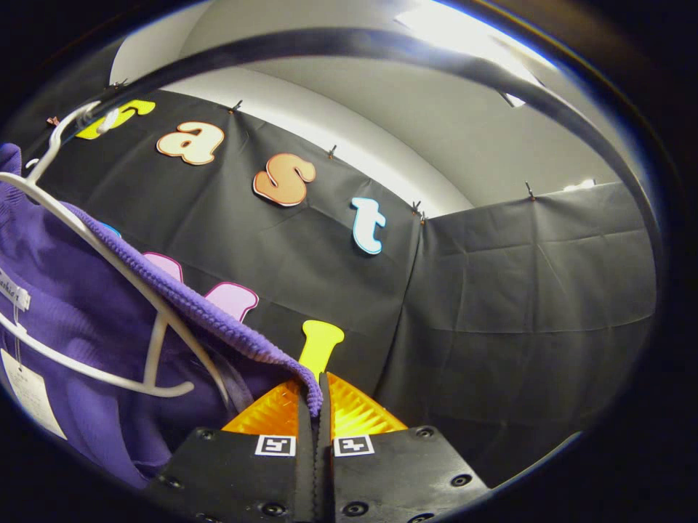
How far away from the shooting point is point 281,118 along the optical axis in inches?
42.33

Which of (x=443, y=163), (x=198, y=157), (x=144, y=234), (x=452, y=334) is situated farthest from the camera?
(x=443, y=163)

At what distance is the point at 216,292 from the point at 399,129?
193.2cm

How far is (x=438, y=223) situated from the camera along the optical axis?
1193mm

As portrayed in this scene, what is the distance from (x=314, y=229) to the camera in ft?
2.583

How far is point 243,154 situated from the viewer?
0.689 meters

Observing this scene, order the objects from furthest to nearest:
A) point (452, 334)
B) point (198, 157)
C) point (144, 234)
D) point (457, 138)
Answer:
point (457, 138), point (452, 334), point (198, 157), point (144, 234)

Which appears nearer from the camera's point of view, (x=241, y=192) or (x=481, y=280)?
(x=241, y=192)

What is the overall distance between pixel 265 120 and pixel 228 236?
64.0 cm

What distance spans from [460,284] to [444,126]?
4.835 feet

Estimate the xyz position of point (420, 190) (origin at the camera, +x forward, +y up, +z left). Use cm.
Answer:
(171.4, 62.9, -58.0)

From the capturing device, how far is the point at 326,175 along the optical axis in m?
0.891

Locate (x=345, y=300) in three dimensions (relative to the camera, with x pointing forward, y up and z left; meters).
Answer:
(0.791, -0.151, 0.012)

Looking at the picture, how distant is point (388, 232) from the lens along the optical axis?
102.5cm

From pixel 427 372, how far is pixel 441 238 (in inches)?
28.32

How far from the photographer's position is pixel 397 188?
136.0cm

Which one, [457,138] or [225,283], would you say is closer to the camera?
[225,283]

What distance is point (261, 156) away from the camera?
728mm

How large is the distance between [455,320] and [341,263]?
1.684 feet

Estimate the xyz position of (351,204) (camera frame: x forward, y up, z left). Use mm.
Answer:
(928, 264, -15)

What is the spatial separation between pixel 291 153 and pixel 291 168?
93 millimetres

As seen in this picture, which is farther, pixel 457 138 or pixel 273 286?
pixel 457 138

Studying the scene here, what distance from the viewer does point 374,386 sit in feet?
2.529
